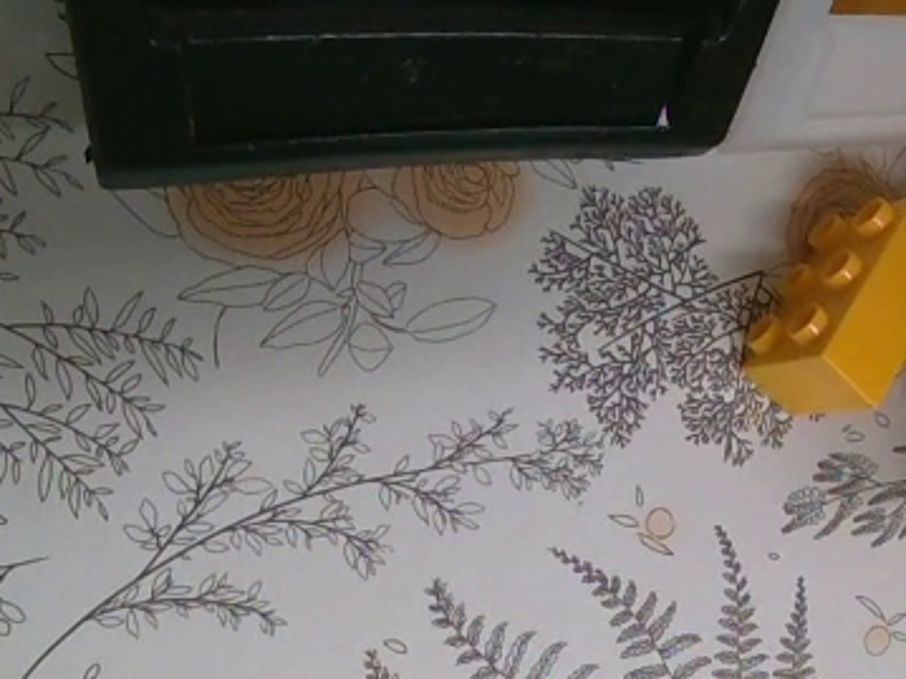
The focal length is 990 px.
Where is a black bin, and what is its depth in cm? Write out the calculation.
Pixel: (400, 82)
Edges: (74, 32), (763, 32)
Apparent size = 763 - 74 = 689 px
Actual size ~ 11.8 cm
Distance = focal length * actual size / apparent size = 990 * 11.8 / 689 = 17.0 cm
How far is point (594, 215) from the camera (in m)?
0.23
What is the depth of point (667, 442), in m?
0.23
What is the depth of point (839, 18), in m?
0.19
